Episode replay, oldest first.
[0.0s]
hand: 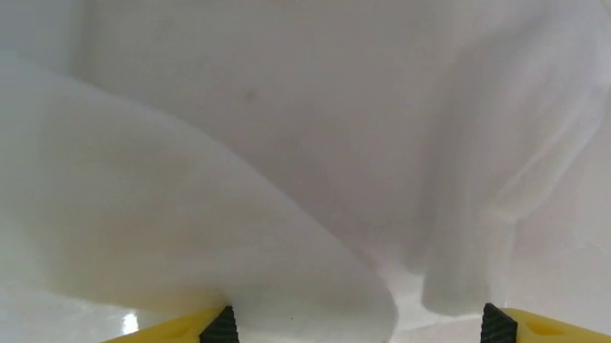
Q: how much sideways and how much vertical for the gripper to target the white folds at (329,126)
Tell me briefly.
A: 0.7cm left and 3.6cm up, then it's aligned.
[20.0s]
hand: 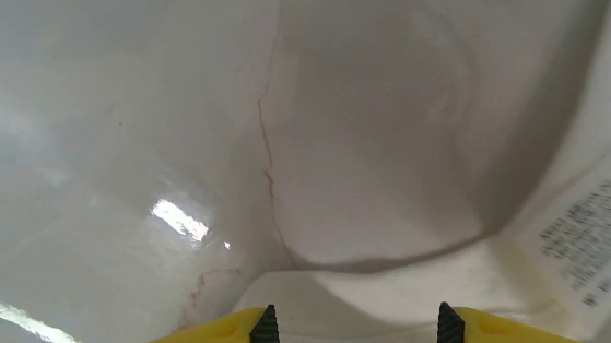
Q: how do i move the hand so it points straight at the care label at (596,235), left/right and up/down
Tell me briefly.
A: The offset is 6.3cm right and 0.8cm up.
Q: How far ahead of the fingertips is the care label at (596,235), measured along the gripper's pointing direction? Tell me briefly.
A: Roughly 2.5cm.
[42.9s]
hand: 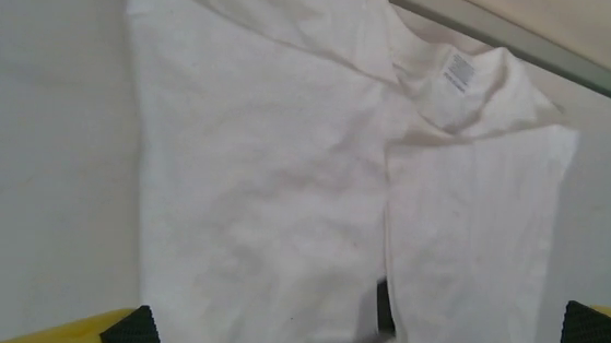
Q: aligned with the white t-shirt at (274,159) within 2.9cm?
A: no
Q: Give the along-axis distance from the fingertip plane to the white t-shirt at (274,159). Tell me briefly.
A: 17.5cm ahead.
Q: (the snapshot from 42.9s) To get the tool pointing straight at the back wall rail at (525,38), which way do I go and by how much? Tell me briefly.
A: 15.1cm right and 1.2cm up, then it's aligned.
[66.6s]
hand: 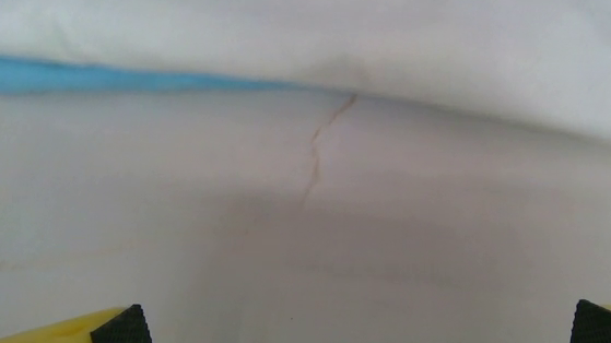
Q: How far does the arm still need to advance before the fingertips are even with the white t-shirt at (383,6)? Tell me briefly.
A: 10.3cm in the pointing direction.
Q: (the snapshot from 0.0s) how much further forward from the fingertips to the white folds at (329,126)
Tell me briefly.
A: 3.0cm or so.
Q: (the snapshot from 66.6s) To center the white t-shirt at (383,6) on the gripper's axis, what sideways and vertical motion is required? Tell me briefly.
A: I'd say 1.0cm right and 5.7cm up.
